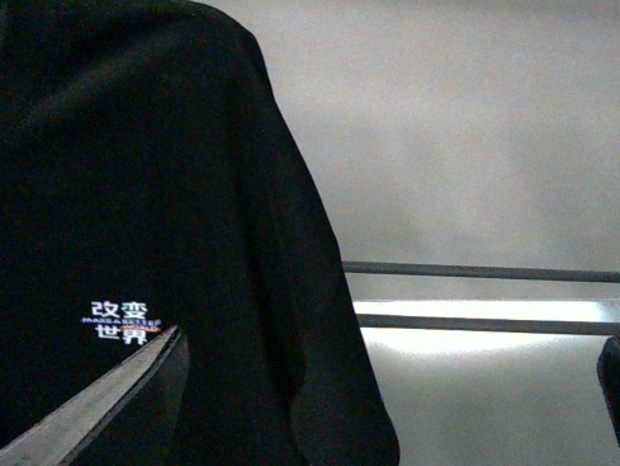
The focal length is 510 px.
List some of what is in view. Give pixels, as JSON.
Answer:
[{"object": "black short-sleeved T-shirt", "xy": [129, 170]}]

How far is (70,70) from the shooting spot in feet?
0.842

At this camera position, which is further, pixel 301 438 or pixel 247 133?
pixel 301 438

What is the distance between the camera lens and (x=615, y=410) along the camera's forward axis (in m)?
0.089

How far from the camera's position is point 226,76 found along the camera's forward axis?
0.264 metres

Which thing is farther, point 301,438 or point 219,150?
point 301,438

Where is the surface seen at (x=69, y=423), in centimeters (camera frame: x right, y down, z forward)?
(-3.4, 2.7, 7.2)

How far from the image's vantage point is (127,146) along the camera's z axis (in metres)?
0.281

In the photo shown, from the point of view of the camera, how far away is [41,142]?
27.4cm

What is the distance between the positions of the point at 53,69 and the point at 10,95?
25mm

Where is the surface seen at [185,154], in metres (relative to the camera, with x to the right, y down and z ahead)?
(-0.067, -0.042, 0.279)

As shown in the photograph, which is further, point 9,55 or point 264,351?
point 264,351

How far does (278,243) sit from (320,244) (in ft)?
0.084

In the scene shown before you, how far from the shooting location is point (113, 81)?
0.258 metres

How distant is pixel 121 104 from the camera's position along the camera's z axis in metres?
0.266

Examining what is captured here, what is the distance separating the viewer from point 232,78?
0.867ft

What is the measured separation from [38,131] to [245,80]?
0.358ft

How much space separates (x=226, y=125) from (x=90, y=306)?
0.176m
